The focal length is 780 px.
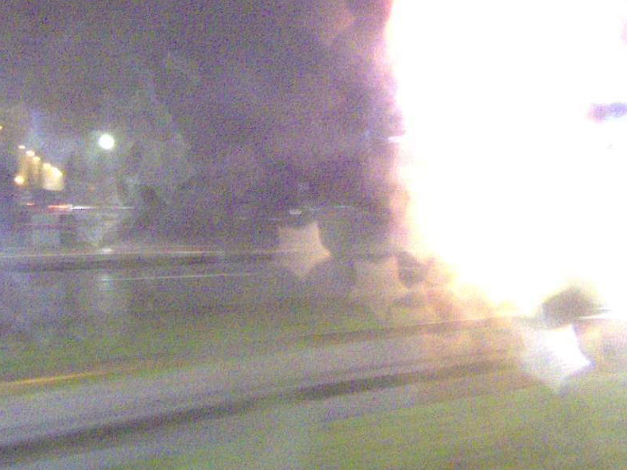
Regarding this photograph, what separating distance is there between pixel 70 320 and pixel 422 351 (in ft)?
10.7

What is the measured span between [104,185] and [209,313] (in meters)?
22.8

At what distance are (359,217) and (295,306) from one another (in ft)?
122

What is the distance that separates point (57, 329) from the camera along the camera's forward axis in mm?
6999

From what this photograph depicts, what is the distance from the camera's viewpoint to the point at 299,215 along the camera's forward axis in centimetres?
5538

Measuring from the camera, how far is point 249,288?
433 inches

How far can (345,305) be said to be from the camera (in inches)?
355

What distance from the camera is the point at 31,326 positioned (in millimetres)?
7023

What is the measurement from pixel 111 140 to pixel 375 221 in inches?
720

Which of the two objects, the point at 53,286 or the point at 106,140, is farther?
the point at 106,140

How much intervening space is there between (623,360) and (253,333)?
3796 millimetres

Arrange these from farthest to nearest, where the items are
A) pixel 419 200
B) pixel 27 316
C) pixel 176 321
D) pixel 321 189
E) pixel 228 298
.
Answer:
pixel 321 189 → pixel 419 200 → pixel 228 298 → pixel 176 321 → pixel 27 316

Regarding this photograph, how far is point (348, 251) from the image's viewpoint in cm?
1965

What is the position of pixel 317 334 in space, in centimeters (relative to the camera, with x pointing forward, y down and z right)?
(760, 91, 1)

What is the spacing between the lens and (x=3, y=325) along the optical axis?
22.5 feet

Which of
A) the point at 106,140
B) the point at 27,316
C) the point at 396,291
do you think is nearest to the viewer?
the point at 27,316

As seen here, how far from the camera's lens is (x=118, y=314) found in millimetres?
7848

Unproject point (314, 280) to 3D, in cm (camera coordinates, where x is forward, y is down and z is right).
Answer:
(1219, 67, -3)

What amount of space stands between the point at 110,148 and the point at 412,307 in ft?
75.7

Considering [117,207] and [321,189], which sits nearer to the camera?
[117,207]

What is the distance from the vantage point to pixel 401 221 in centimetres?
4247

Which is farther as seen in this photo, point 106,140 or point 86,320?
point 106,140

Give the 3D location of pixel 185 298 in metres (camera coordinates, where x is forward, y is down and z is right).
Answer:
(8.71, 0.69, -1.44)
